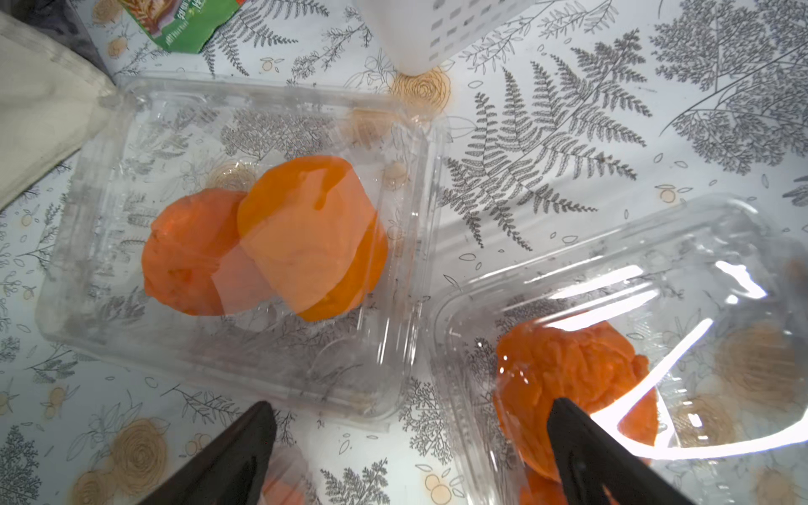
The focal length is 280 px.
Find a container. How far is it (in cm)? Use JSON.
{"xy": [192, 135], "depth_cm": 20.8}
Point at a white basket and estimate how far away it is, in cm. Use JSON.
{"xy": [422, 30], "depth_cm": 13.8}
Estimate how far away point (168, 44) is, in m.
0.215
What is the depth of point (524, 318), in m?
0.163
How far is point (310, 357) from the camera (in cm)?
17.7
